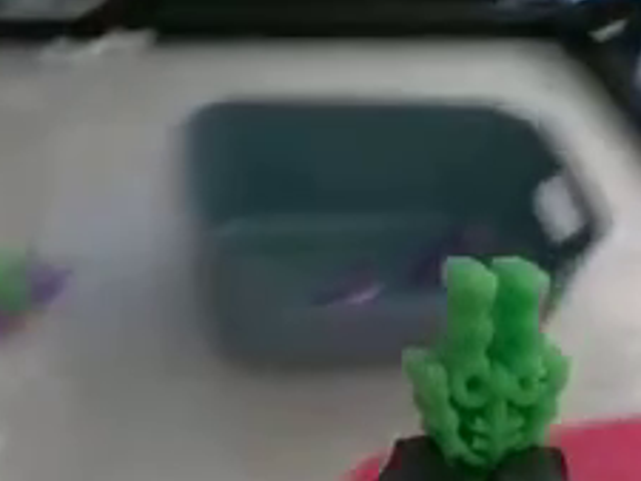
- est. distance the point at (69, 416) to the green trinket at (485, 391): 25 centimetres
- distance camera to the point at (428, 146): 40 centimetres
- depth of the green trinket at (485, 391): 10 centimetres
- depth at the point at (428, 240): 41 centimetres
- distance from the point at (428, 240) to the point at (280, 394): 11 centimetres
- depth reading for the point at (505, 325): 10 centimetres
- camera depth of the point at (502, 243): 41 centimetres
